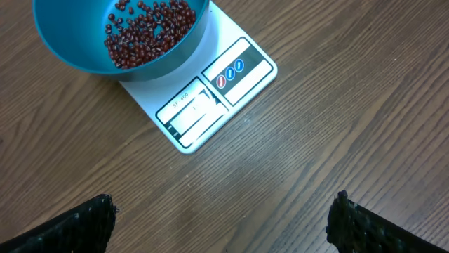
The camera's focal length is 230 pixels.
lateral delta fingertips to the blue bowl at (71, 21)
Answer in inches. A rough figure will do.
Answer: left by 6
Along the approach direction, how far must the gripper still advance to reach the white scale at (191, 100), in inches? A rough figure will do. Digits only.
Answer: 7
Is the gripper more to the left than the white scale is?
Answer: no
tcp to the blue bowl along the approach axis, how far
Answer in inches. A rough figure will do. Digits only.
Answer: 7
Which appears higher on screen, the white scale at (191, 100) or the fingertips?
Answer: the white scale at (191, 100)
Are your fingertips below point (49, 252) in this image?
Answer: no
